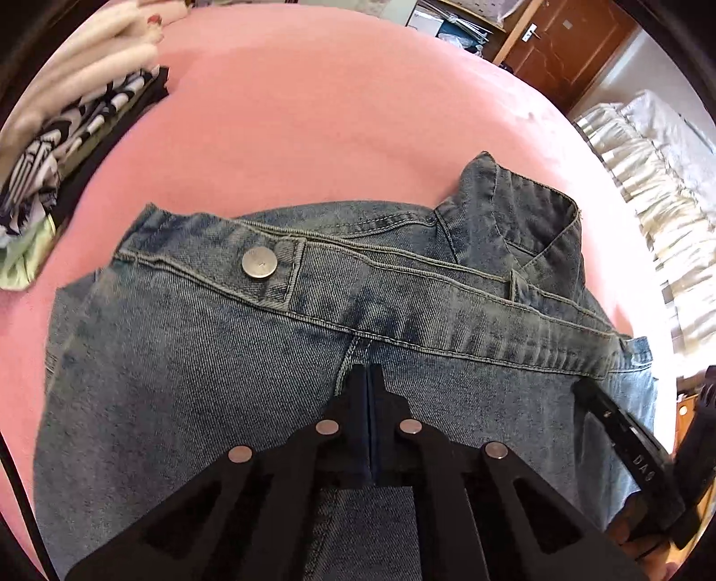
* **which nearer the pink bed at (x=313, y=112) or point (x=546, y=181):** The pink bed at (x=313, y=112)
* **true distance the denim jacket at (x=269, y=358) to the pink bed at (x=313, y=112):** 8.5 inches
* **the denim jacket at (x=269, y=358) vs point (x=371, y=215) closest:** The denim jacket at (x=269, y=358)
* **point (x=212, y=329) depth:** 4.1 inches
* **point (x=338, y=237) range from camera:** 5.5 inches
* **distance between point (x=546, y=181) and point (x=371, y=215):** 11.7 inches
